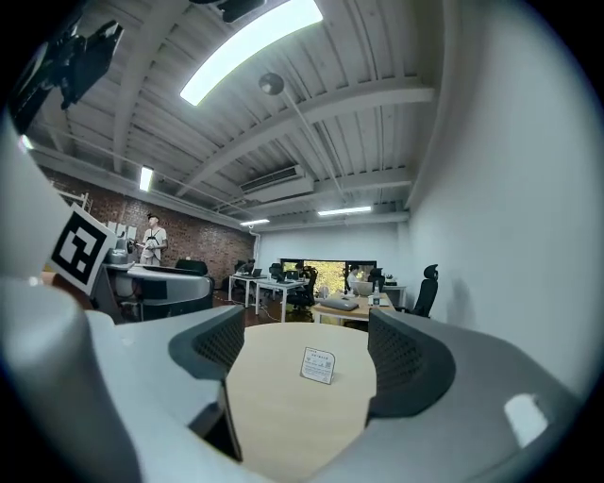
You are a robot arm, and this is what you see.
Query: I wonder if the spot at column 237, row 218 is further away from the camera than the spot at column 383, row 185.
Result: yes
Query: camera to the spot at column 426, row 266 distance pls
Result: 1.95m
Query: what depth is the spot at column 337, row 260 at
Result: 4.26m
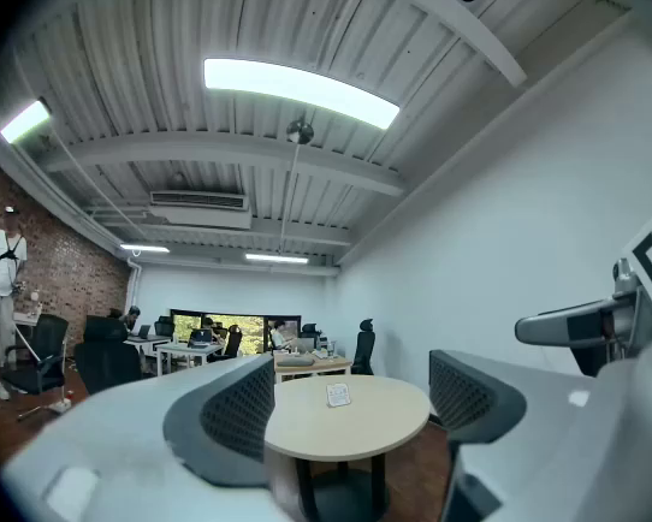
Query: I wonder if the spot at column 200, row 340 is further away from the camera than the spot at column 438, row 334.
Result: yes
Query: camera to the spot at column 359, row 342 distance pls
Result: 2.44m
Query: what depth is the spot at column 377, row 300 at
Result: 2.62m
